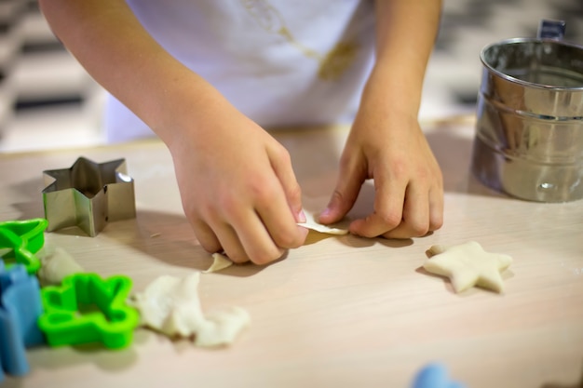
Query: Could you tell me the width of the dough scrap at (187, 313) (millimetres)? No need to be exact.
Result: Approx. 47mm.
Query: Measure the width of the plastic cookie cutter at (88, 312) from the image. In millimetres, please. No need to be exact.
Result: Approx. 64mm.
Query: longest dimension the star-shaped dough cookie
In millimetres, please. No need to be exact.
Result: Approx. 58mm.
